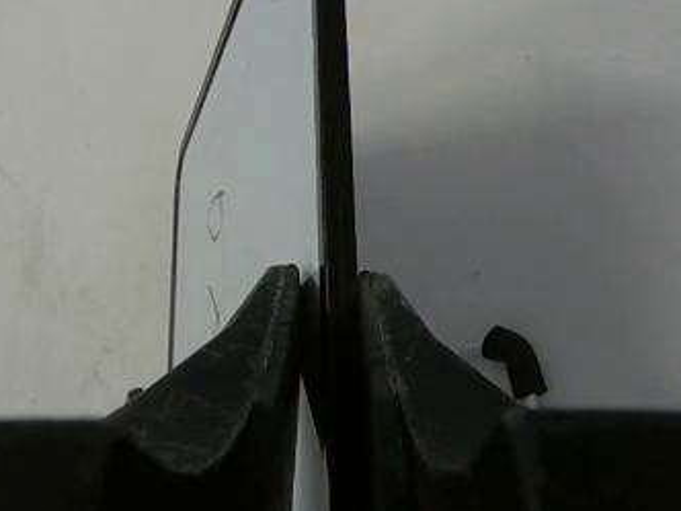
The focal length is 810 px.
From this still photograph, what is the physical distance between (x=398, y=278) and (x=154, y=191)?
15.0cm

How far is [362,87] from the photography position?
32.8 centimetres

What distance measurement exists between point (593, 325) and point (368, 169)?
10.8 cm

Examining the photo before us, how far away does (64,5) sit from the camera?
48.3cm

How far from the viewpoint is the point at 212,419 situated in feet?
0.264

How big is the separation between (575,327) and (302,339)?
0.144 m

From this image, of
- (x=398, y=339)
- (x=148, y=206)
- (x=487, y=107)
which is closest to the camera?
(x=398, y=339)

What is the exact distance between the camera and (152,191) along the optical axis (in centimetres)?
39.1

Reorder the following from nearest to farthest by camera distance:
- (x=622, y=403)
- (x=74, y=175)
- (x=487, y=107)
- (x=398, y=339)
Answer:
1. (x=398, y=339)
2. (x=622, y=403)
3. (x=487, y=107)
4. (x=74, y=175)

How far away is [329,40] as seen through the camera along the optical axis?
5.71 inches

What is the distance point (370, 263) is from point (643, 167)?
0.104 meters

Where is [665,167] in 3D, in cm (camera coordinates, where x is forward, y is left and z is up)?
(24.9, -10.1, 2.8)

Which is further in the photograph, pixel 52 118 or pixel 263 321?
pixel 52 118

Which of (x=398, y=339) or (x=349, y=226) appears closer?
(x=398, y=339)

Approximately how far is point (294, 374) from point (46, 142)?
38.1cm

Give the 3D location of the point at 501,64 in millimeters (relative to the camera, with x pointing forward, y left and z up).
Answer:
(292, -59, 70)

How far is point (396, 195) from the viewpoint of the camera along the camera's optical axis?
0.306 meters

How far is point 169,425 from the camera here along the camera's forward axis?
7.8 cm

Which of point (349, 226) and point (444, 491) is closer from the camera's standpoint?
point (444, 491)

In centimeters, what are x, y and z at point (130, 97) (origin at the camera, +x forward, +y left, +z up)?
(42.0, 11.1, 8.4)

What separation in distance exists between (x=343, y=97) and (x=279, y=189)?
33 millimetres

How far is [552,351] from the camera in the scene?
0.258 m

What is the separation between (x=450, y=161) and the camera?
295 millimetres
